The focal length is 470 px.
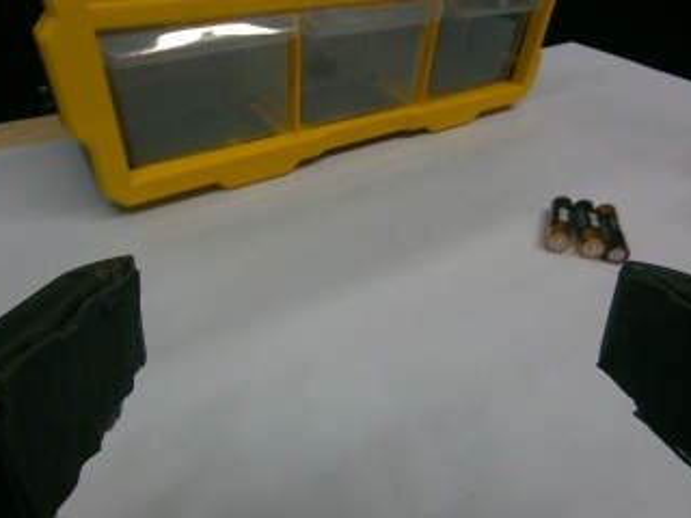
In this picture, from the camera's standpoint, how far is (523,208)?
0.334 meters

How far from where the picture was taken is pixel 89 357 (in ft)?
0.232

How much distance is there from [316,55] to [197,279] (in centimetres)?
17.1

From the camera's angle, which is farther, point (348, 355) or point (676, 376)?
point (348, 355)

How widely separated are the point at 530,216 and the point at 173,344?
0.245 meters

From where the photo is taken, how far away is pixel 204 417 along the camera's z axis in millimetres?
194

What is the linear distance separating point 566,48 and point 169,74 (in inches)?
22.64

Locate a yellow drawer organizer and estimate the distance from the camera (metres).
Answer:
[303, 74], 0.315 metres

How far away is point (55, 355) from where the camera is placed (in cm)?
6.3

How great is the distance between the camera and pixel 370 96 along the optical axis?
0.361m

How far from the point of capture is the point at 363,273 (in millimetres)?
269

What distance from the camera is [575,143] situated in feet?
1.379

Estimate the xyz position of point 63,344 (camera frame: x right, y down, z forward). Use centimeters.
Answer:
(-4.0, 1.2, 6.5)

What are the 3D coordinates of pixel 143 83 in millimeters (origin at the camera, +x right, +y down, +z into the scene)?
(-114, -99, 257)

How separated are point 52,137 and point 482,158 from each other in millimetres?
352

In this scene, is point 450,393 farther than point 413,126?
No

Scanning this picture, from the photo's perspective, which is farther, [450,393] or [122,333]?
[450,393]

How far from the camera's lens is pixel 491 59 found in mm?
419
